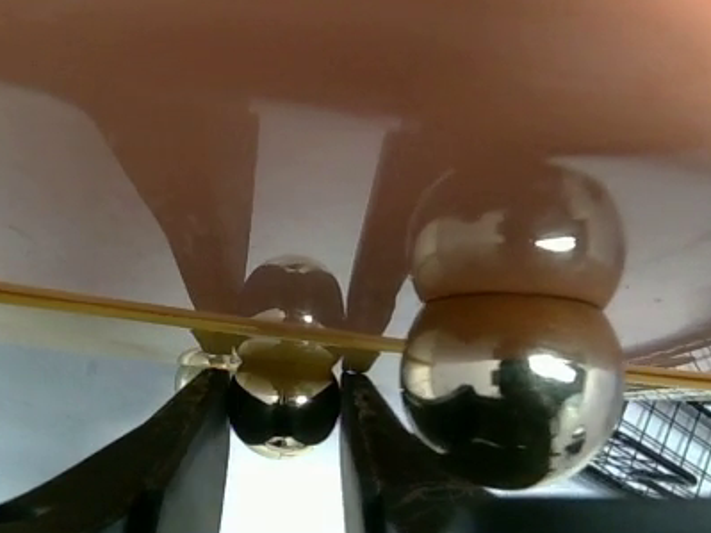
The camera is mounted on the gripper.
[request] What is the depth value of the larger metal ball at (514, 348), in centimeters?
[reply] 9.1cm
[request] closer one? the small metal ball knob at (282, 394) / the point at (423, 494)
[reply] The point at (423, 494)
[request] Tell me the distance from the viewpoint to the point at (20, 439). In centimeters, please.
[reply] 24.0cm
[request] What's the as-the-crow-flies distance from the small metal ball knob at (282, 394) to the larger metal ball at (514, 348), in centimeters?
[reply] 5.6cm
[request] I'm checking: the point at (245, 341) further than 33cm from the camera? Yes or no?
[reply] No
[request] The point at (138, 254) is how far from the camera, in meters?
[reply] 0.100m
